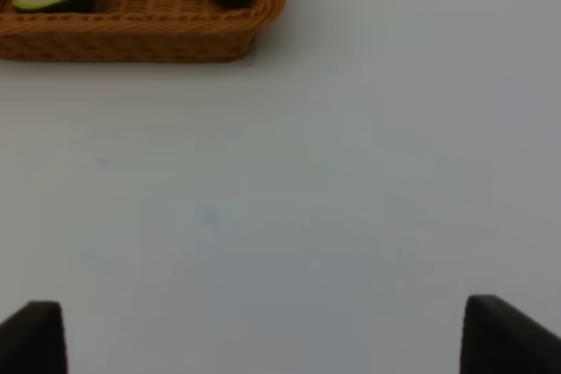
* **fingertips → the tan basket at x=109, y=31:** 378 millimeters.
